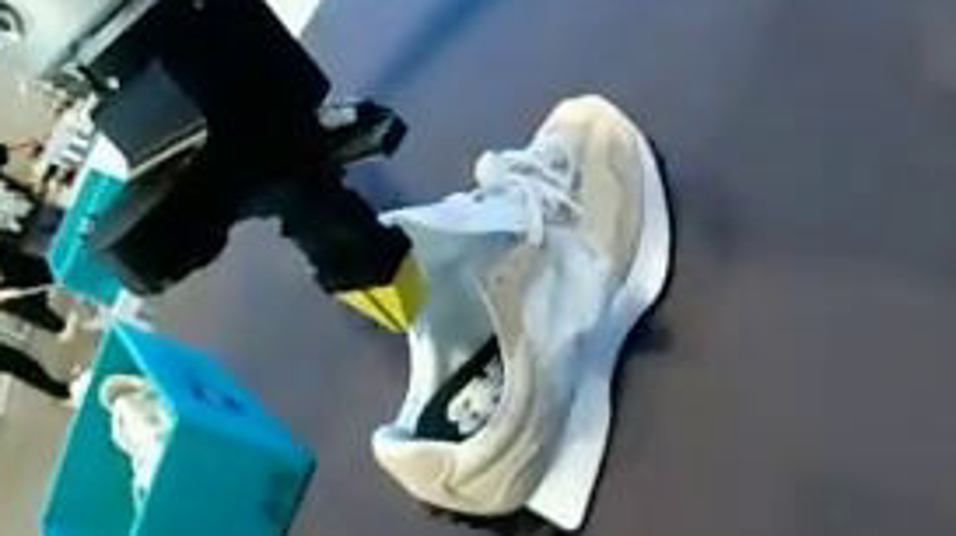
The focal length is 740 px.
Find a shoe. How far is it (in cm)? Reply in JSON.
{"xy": [548, 260], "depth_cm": 39.9}
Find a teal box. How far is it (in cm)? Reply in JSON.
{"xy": [71, 278], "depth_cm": 146.8}
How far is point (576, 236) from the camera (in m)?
0.418
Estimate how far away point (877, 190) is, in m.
0.374
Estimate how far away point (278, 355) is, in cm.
75.8
